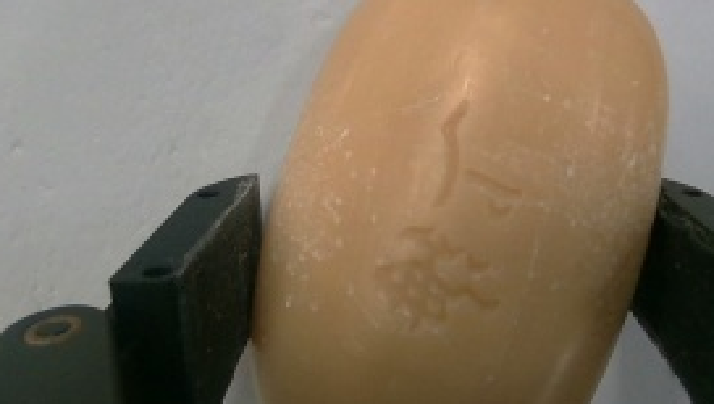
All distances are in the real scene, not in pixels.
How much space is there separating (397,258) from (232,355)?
3.0 centimetres

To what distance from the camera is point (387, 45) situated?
0.277 ft

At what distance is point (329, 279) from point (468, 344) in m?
0.021

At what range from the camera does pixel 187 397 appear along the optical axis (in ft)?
0.238

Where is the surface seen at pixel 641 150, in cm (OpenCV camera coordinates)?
(4.1, -0.7, 7.9)

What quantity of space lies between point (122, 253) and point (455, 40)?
0.075 m

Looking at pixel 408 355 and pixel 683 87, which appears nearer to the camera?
pixel 408 355

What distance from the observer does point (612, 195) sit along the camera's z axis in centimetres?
7.7

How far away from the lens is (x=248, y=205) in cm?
9.3

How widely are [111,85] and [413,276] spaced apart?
0.075 meters

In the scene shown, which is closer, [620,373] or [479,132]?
[479,132]

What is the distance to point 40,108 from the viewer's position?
116mm

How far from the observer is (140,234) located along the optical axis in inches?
4.46

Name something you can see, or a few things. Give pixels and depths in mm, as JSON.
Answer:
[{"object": "soap", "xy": [468, 229], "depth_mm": 75}]

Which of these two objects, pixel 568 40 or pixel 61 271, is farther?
pixel 61 271

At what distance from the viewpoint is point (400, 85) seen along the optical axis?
81 mm

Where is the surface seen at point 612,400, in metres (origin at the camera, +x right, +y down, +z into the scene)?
(0.049, 0.038, 0.103)

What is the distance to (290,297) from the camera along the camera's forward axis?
8.4cm
